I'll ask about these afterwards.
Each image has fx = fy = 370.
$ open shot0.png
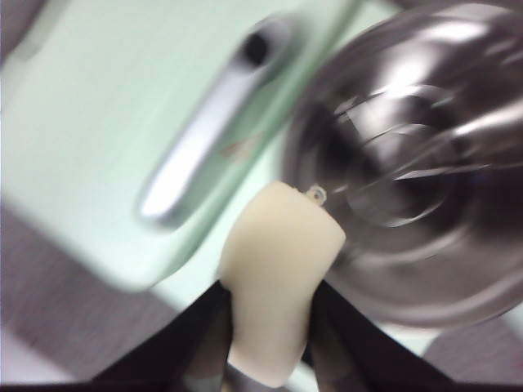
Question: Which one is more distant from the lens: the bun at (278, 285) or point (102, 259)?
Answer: point (102, 259)

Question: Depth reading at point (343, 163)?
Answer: 21.9 cm

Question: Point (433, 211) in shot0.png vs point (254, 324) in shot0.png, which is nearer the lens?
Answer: point (254, 324) in shot0.png

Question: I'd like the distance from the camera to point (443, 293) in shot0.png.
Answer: 19.6 cm

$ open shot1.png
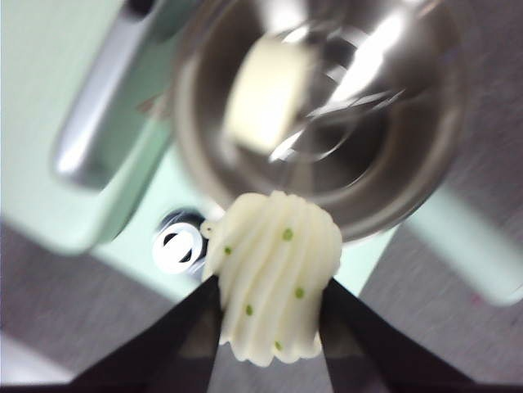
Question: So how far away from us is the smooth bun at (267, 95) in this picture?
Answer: 20.9 cm

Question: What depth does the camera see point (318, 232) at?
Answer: 10.9 cm

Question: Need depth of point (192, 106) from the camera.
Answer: 20.2 cm

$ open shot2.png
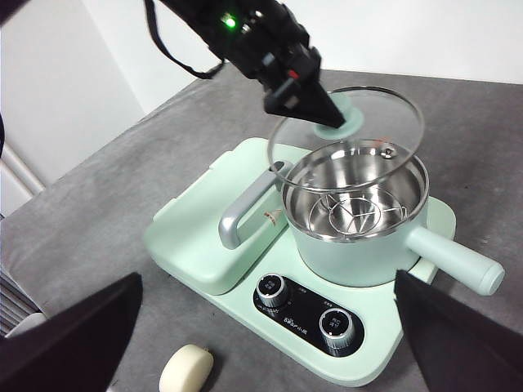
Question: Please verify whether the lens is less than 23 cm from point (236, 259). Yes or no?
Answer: no

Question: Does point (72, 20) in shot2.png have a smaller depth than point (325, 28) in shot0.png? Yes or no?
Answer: no

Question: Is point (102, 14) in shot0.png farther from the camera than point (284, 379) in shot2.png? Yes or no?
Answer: no

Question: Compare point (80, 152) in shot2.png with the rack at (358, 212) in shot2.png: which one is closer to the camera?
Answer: the rack at (358, 212) in shot2.png

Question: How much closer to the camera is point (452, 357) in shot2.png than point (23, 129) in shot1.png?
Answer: 16.6 cm

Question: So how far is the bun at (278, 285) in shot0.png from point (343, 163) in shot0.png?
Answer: 13.2 cm

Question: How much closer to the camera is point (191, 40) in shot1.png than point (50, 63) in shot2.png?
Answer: 111.3 cm

